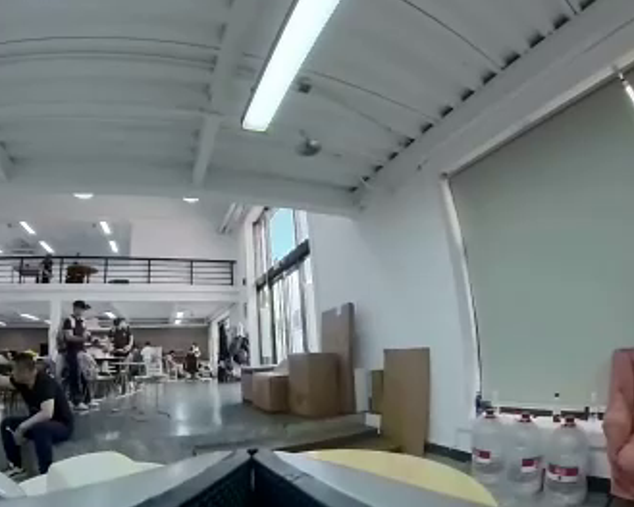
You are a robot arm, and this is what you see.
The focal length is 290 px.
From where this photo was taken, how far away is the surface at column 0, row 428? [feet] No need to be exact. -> 4 ft
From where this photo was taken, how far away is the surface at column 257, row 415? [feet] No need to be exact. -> 9 ft
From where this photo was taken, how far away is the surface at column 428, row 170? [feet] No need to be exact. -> 9 ft
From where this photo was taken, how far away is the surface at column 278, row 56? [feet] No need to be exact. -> 5 ft
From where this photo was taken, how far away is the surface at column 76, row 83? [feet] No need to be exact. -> 5 ft
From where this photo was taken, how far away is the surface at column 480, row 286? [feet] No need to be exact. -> 8 ft
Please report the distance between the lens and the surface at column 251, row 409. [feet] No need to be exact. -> 10 ft
